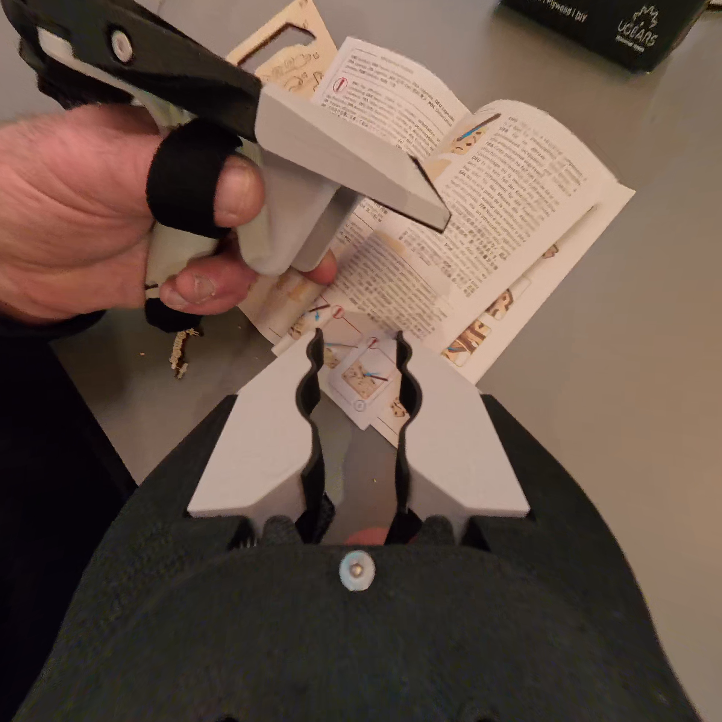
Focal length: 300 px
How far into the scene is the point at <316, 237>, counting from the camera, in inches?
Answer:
5.3in from the camera.
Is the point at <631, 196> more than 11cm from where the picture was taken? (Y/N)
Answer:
Y
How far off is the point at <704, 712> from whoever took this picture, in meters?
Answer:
Estimated at 0.119m.
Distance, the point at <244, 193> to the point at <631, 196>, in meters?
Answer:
About 0.170m, straight-line.
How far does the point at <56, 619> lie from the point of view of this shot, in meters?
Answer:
0.168m, roughly.
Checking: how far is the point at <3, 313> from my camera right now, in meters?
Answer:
Roughly 0.144m from the viewpoint.
